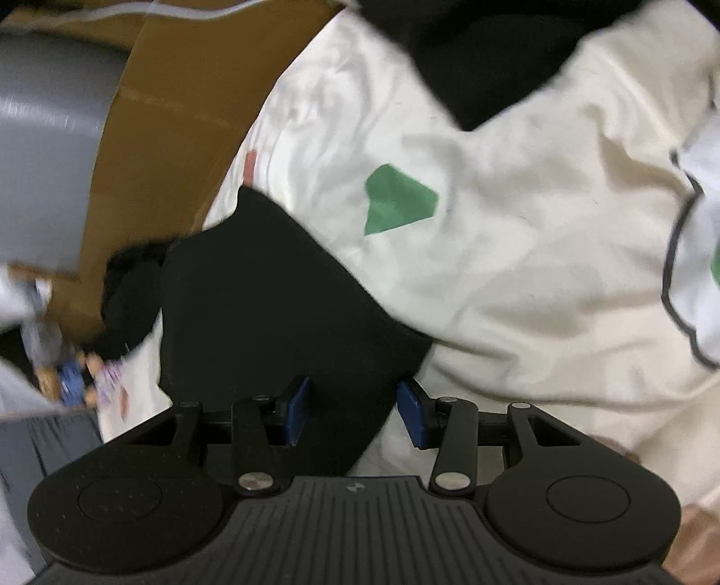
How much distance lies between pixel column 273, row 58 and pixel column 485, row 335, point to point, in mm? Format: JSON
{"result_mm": 414}
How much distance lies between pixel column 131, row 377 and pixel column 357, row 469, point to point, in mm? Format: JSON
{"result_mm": 641}
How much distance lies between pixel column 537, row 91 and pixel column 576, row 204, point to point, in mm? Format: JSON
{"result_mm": 67}
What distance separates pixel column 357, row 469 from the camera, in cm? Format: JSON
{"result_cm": 16.5}
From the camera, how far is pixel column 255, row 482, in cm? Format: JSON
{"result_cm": 5.6}
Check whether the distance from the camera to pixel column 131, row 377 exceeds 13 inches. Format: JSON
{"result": true}
